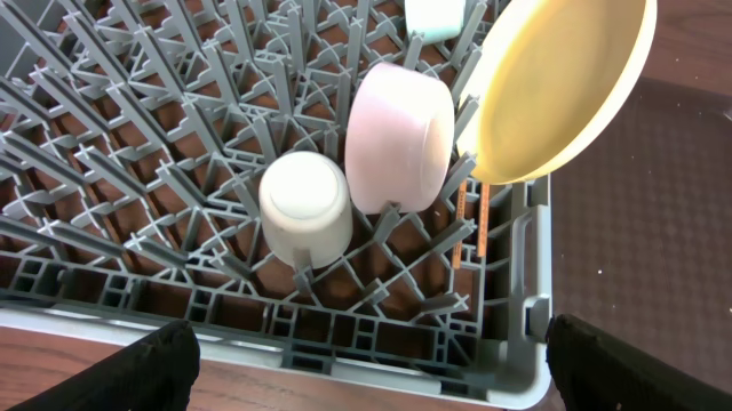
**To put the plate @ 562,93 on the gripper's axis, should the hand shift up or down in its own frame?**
Up

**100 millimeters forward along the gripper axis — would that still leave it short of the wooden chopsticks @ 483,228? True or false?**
True

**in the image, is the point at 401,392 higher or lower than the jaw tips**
Lower

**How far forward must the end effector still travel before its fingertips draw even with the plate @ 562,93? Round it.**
22 centimeters

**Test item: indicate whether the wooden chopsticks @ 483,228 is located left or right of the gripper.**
Right

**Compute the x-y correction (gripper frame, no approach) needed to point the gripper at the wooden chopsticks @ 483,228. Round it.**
Right: 10 centimeters, down: 10 centimeters

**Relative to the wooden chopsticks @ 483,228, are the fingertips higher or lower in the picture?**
Lower

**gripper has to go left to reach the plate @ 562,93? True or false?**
False

